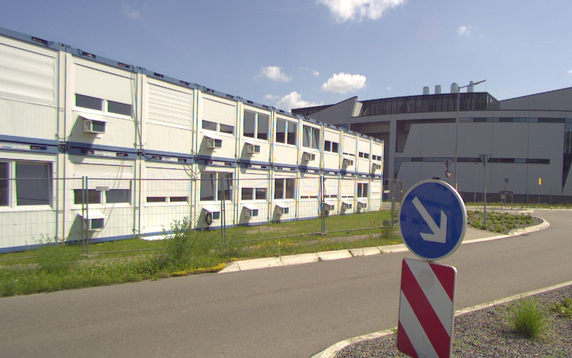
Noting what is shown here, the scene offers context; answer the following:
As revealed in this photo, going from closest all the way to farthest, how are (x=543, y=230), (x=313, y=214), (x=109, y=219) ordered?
(x=109, y=219) → (x=543, y=230) → (x=313, y=214)

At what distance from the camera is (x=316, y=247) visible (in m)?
9.07

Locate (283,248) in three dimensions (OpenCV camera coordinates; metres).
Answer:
(-0.04, 1.51, 8.84)

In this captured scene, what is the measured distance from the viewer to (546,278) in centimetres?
663

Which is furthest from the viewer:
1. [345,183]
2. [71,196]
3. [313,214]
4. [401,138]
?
[401,138]

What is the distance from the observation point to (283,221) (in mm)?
19401

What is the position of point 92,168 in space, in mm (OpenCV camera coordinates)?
(-5962, -293, 12592)

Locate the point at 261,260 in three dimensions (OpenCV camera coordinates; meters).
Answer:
(-0.50, 1.59, 8.02)

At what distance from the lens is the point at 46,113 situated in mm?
11513

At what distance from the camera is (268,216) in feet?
64.9

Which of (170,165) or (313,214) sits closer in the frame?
(170,165)

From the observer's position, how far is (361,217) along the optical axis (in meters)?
22.5

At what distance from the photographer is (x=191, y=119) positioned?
15677 millimetres

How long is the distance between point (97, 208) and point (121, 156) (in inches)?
68.9

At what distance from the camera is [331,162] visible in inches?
987

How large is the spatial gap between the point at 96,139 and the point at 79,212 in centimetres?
351

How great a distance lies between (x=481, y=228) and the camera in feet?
48.3

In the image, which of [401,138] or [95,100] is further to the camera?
[401,138]

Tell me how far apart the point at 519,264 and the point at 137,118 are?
12091mm

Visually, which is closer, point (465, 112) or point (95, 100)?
point (95, 100)

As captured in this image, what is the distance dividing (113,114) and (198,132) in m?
3.59

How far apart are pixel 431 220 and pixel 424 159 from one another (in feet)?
213

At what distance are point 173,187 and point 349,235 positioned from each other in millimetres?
6879
